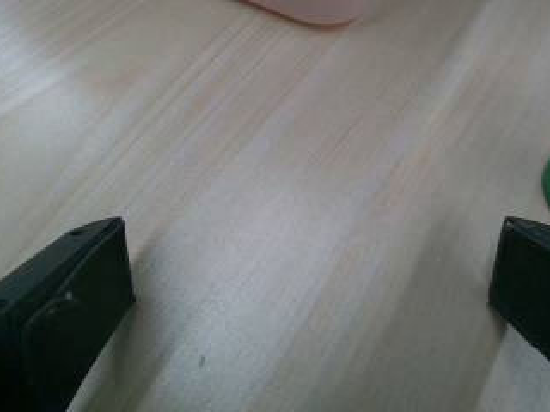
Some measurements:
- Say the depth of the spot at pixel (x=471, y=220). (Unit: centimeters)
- The depth of the spot at pixel (x=471, y=220) is 10.7 centimeters.
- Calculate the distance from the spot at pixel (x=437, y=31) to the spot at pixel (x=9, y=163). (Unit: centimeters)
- A straight line from the spot at pixel (x=437, y=31) to the spot at pixel (x=9, y=163) would be 15.7 centimeters long.
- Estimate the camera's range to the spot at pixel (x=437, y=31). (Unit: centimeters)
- Along the camera's viewing axis, the spot at pixel (x=437, y=31) is 14.3 centimeters out.
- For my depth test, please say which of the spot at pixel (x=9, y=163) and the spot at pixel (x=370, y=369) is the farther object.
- Between the spot at pixel (x=9, y=163) and the spot at pixel (x=370, y=369), the more distant from the lens is the spot at pixel (x=9, y=163).
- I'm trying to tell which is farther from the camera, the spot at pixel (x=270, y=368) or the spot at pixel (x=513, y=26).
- Between the spot at pixel (x=270, y=368) and the spot at pixel (x=513, y=26), the more distant from the lens is the spot at pixel (x=513, y=26).
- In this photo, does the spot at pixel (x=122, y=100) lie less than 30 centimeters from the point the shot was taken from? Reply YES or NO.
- YES
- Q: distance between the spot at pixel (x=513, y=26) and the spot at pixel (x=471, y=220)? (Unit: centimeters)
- A straight line from the spot at pixel (x=513, y=26) to the spot at pixel (x=471, y=220) would be 9.1 centimeters long.
